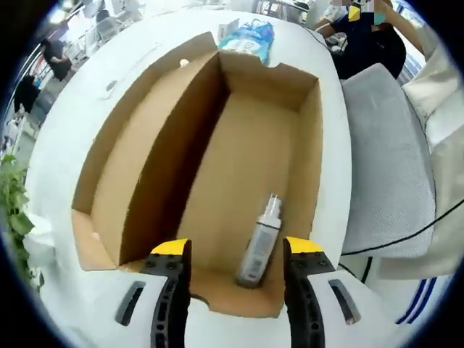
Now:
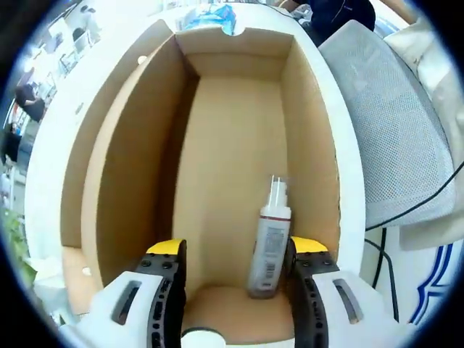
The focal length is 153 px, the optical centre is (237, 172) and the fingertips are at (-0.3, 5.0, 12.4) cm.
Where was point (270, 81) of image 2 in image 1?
[290, 110]
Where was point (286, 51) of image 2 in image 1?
[308, 88]
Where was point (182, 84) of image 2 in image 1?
[214, 95]
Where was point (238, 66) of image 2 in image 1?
[265, 91]
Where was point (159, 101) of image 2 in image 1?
[195, 110]
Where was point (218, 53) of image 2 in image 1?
[252, 76]
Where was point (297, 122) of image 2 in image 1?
[301, 154]
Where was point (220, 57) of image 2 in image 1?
[252, 79]
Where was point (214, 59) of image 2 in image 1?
[247, 79]
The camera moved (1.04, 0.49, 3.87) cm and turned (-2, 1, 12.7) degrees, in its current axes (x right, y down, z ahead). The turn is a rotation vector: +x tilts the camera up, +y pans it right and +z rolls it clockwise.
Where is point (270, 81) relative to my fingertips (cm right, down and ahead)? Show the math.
Match in image 1: (290, 110)
Lens distortion: too large to triangulate
Depth: about 20.6 cm
Right of the camera: about 5.2 cm
Down from the camera: about -14.3 cm
From the fingertips = (right, down, depth) - fingertips = (5.2, -14.3, 20.6) - (-0.3, 5.0, 12.4) = (5.5, -19.3, 8.2) cm
Between the fingers? no
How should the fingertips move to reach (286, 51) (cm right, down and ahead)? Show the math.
Match in image 1: (308, 88)
Lens distortion: too large to triangulate
Depth: about 14.7 cm
Right of the camera: about 6.4 cm
Down from the camera: about -16.0 cm
From the fingertips = (right, down, depth) - fingertips = (6.4, -16.0, 14.7) - (-0.3, 5.0, 12.4) = (6.7, -21.0, 2.3) cm
Between the fingers? no
